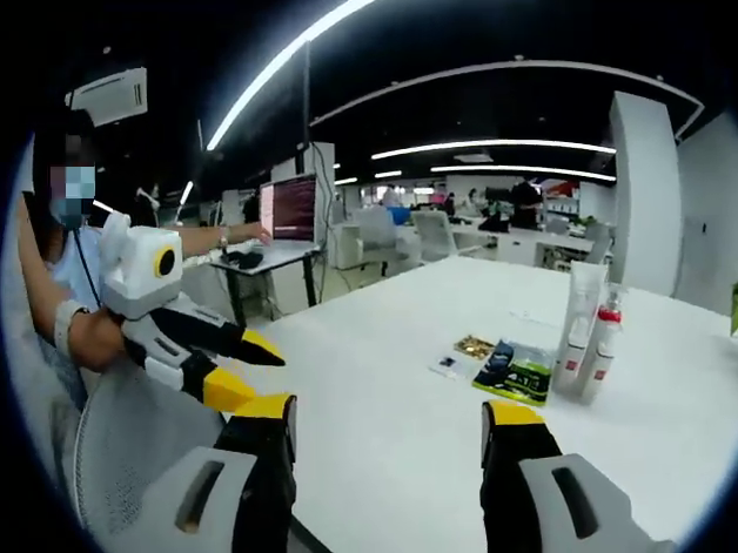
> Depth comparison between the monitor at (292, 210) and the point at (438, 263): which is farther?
point at (438, 263)
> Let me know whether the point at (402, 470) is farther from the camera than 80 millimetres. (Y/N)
Y.
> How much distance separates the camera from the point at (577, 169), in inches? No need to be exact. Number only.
147
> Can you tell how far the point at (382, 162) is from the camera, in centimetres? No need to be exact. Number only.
535
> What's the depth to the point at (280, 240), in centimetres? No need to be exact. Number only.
82
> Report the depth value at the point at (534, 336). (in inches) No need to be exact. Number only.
16
